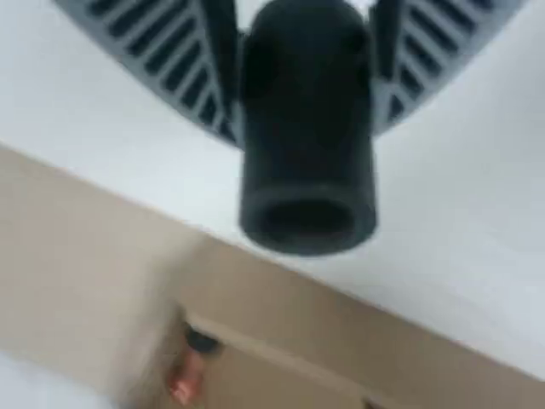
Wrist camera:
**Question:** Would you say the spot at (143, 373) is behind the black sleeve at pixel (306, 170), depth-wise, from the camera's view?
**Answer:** yes

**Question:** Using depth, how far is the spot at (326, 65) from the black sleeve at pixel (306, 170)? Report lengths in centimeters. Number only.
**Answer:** 3.4

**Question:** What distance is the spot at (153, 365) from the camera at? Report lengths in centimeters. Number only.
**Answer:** 23.3

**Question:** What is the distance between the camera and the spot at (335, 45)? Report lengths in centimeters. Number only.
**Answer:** 11.5

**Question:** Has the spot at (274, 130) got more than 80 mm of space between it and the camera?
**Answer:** yes

